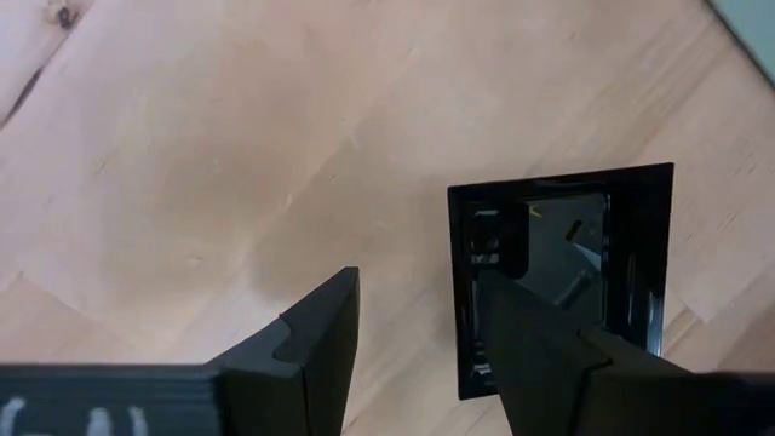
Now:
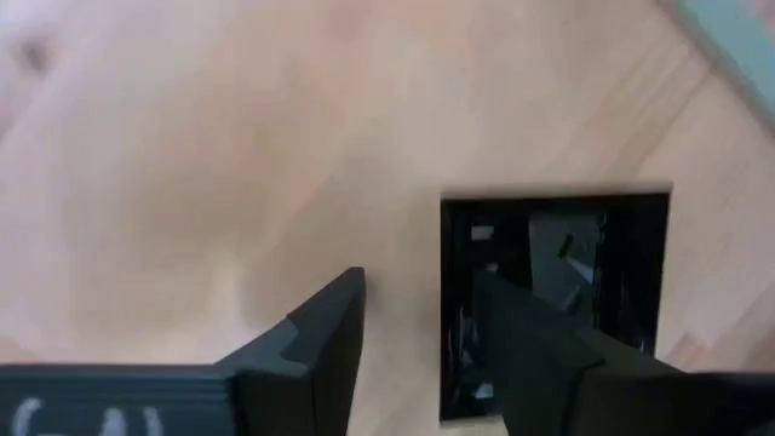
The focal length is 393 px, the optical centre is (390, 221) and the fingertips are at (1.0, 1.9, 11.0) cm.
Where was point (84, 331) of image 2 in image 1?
[114, 292]
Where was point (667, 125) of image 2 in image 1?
[680, 101]
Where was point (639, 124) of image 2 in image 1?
[648, 102]
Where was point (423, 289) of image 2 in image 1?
[432, 268]
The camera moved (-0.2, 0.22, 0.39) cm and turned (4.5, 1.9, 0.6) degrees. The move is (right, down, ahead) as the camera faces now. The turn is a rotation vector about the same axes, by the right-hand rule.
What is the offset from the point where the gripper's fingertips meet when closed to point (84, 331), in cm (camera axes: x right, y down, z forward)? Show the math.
Same point in image 1: (114, 292)
Lens distortion: small
With the camera's turn undone = (114, 292) rotated by (-4.5, -1.9, -0.6) degrees = (90, 330)
Parallax in x = 90 - 84 = 6 px, too small to triangulate
Depth by eye: about 10.2 cm
Right of the camera: about -8.1 cm
Down from the camera: about 2.9 cm
Offset = (right, down, depth) - fingertips = (-8.1, 2.9, 10.2) - (1.0, 1.9, 11.0) = (-9.1, 1.0, -0.8) cm
Would the fingertips close on that exact spot? no
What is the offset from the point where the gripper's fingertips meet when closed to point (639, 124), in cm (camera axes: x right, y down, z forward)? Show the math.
Same point in image 1: (648, 102)
Lens distortion: small
With the camera's turn undone = (648, 102) rotated by (-4.5, -1.9, -0.6) degrees = (624, 135)
Parallax in x = 624 - 639 = -15 px
Pixels from centre = 624 - 390 = 234 px
Depth = (focal length * move right - pixels from centre * move ahead) / parallax = (393 * (-0.2) - 234 * 0.39) / (-15) = (-78.6 - 91.26) / (-15) = -169.86 / (-15) = 11.3 cm
Right of the camera = (x - centre x) * depth / focal length = (639 - 390) * 11.3 / 393 = 7.2 cm
Down from the camera = (y - centre y) * depth / focal length = (124 - 221) * 11.3 / 393 = -2.8 cm
Offset = (right, down, depth) - fingertips = (7.2, -2.8, 11.3) - (1.0, 1.9, 11.0) = (6.2, -4.7, 0.3) cm
Would the fingertips close on that exact spot? no
